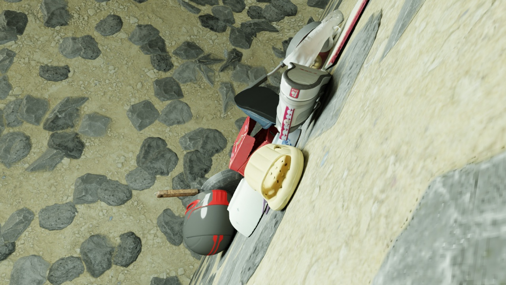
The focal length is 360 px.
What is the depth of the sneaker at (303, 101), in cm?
77.8
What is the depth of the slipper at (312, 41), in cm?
94.5
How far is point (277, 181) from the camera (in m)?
0.653
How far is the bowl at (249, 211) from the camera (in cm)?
85.4
